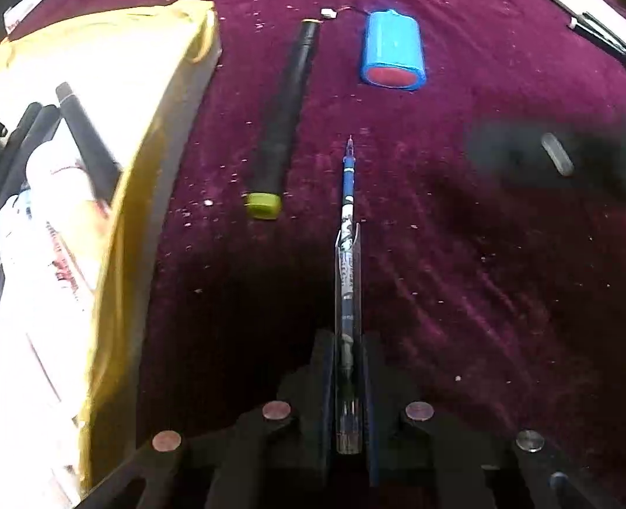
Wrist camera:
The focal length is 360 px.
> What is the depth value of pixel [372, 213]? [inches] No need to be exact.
6 in.
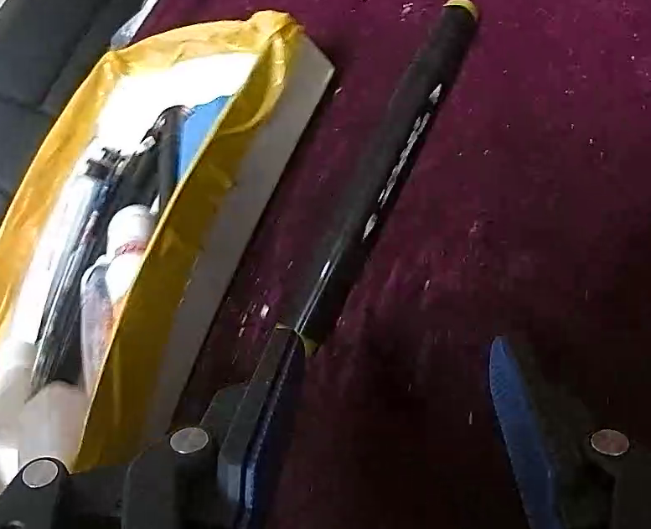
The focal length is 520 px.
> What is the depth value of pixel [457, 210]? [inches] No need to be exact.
6 in.
